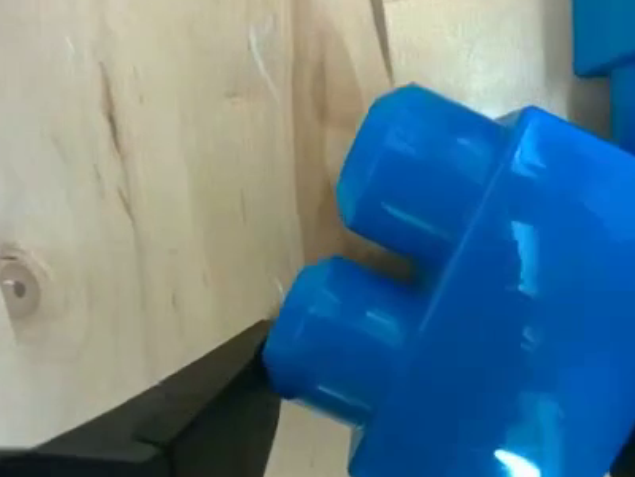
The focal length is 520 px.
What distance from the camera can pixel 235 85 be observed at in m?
0.088

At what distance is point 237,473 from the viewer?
0.268 ft

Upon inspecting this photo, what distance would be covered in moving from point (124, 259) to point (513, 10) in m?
0.079

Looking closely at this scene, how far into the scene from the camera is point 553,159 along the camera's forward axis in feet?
0.218

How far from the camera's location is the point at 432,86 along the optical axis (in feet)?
0.277

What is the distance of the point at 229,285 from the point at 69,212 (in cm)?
3.0

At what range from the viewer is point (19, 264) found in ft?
0.320

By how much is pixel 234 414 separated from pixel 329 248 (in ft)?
0.103

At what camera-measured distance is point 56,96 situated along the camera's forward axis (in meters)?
0.091

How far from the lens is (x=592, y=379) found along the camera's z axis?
0.071m

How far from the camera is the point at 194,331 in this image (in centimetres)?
9.7

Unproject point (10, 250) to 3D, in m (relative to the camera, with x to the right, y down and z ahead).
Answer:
(-0.053, 0.002, 0.097)

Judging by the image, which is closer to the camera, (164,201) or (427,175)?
(427,175)

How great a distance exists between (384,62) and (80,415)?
0.280 feet

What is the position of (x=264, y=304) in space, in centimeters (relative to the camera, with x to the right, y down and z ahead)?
(-0.9, 1.2, 9.4)

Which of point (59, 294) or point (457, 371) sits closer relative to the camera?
point (457, 371)

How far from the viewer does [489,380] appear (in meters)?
0.074

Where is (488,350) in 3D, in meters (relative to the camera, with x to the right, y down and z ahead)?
(0.025, 0.017, 0.073)

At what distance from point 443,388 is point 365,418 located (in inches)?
0.55
